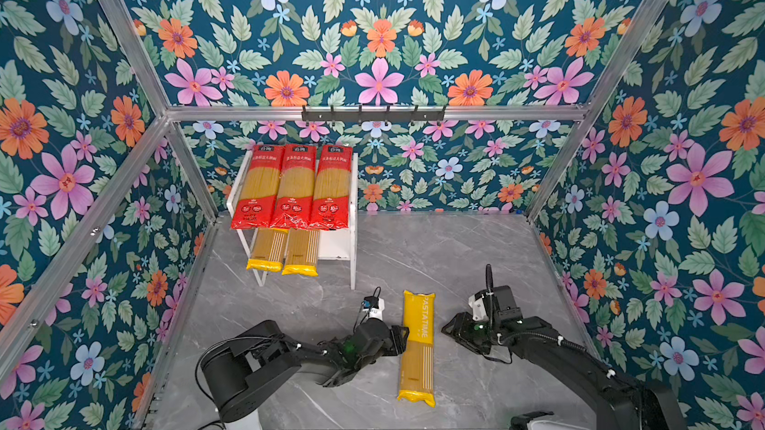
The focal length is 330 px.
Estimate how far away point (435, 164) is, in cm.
111.4
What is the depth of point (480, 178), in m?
1.159
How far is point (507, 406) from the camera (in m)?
0.820
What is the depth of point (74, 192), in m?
0.682
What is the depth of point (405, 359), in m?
0.880
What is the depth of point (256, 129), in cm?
100.9
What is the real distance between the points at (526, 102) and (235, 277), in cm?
100.8
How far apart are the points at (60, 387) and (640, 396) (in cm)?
97.8
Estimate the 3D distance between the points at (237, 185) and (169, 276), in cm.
43.5
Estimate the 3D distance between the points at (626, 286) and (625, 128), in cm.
40.1
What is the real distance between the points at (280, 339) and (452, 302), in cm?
62.7
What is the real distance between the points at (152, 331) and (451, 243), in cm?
95.6
